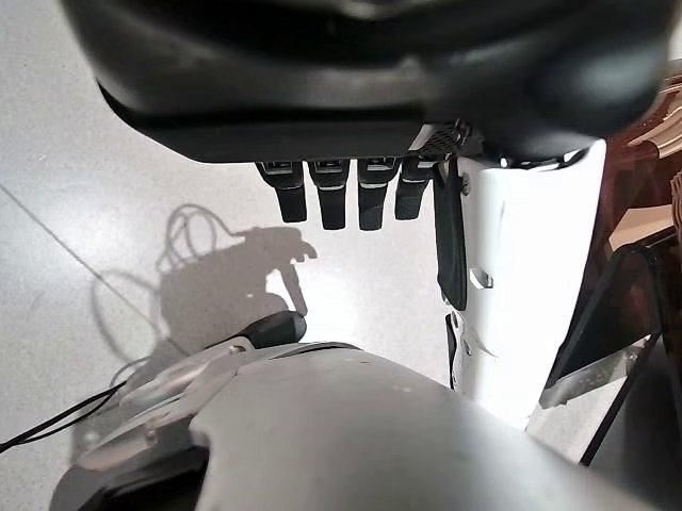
Is it the case that the point at x=607, y=383 is closer to the camera than the point at x=44, y=316? Return a boolean.
false

Report the point-to-point distance between the point at x=241, y=282 and the point at x=44, y=316. [centimeters] Roughly is fine.
My estimate is 35 cm.

what depth is the point at x=241, y=282 at
[centimeters] Roughly is fine.
The camera is 63 cm from the point at x=241, y=282.

Quick sanity check: the point at x=178, y=303 more than 50 cm out from the camera? Return a boolean.
true

